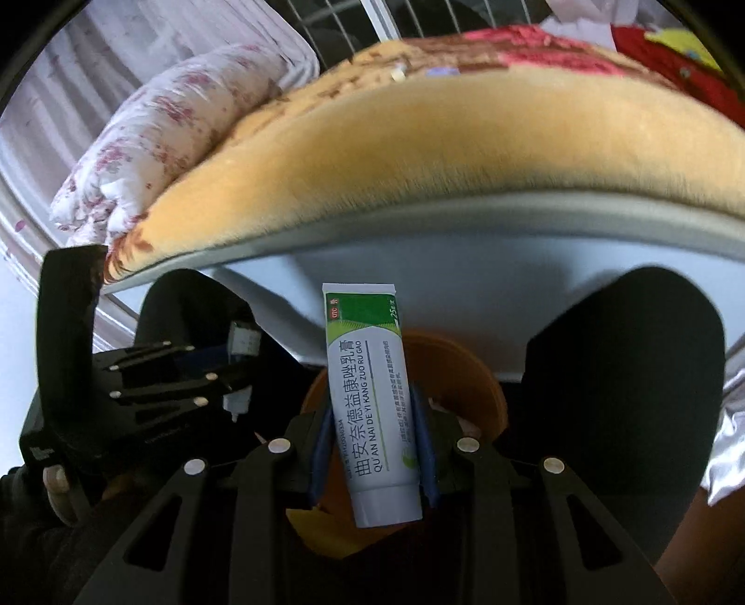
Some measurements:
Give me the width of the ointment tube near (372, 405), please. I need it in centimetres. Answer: 3.0 centimetres
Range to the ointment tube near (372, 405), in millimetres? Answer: 105 millimetres
